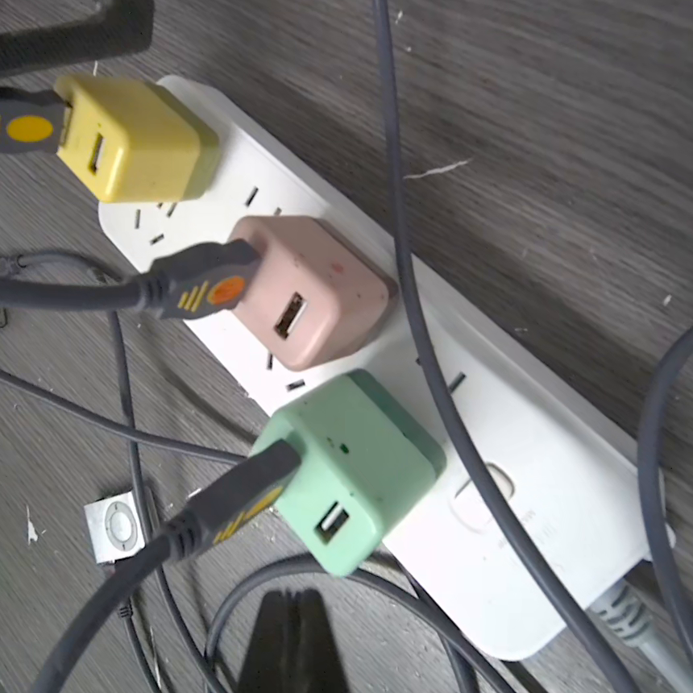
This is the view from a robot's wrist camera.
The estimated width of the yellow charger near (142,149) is 51 mm.
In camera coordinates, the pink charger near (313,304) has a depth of 140 mm.
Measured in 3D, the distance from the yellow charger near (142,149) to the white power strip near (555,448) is 150 mm.
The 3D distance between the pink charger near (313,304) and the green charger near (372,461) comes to 41 mm.
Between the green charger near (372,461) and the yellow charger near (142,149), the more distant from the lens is the yellow charger.
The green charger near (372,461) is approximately 46 mm in width.
